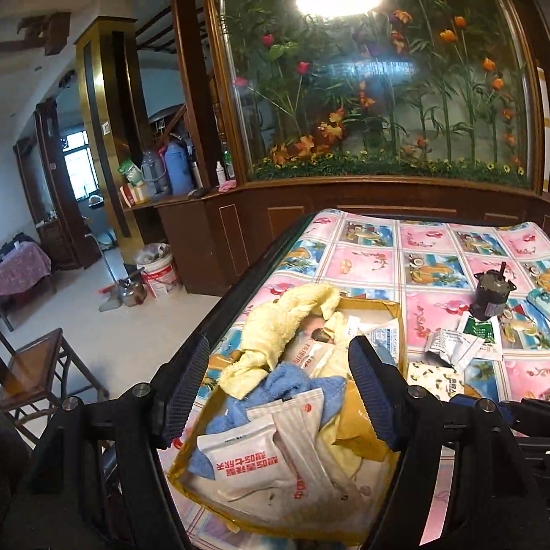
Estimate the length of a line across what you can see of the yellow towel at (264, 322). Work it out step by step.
Actual size ≈ 5.6 cm
Opposite edges: (252, 309), (285, 345)
Apparent size = √((285 - 252)² + (345 - 309)²) = 49 px
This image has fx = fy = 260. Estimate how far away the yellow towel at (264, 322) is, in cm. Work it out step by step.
Distance = focal length · actual size / apparent size = 260 · 5.6 / 49 = 29.7 cm
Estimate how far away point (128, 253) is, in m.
2.066
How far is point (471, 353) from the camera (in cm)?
23.4
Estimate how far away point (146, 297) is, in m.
1.965
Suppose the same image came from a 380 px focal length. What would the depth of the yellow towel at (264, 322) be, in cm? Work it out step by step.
Distance = focal length · actual size / apparent size = 380 · 5.6 / 49 = 43.4 cm
